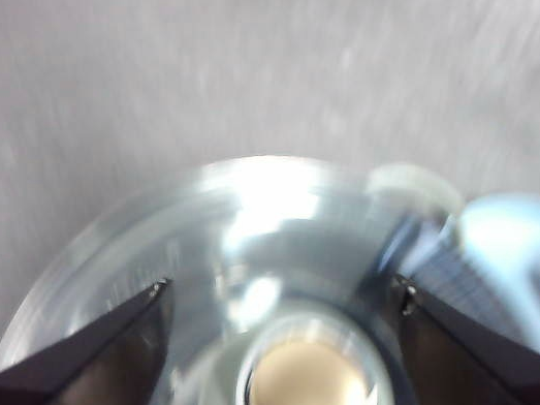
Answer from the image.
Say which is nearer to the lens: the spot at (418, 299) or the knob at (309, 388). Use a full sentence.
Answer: In the comparison between the spot at (418, 299) and the knob at (309, 388), the closer to the camera is the spot at (418, 299).
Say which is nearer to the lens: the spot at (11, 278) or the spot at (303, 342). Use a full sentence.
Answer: In the comparison between the spot at (11, 278) and the spot at (303, 342), the closer to the camera is the spot at (303, 342).
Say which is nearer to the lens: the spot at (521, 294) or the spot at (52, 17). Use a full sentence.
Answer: In the comparison between the spot at (521, 294) and the spot at (52, 17), the closer to the camera is the spot at (521, 294).
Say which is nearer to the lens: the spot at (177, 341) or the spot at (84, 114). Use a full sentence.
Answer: In the comparison between the spot at (177, 341) and the spot at (84, 114), the closer to the camera is the spot at (177, 341).
